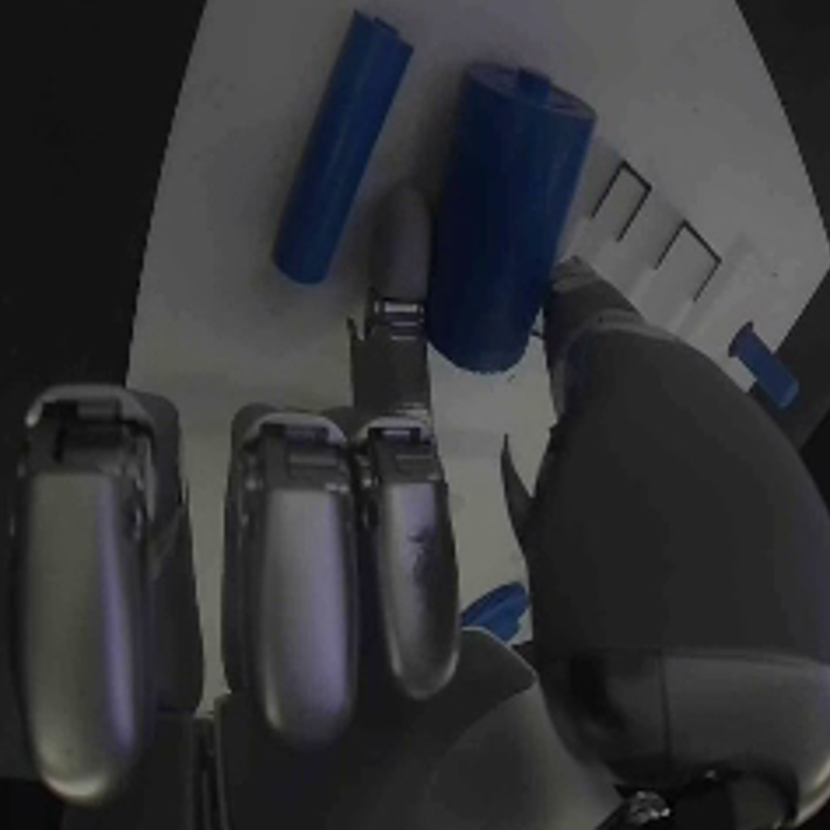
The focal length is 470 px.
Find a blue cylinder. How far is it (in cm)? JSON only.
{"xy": [520, 145], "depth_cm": 9.8}
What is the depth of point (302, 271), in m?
0.107
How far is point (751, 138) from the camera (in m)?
0.174
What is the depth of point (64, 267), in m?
0.092
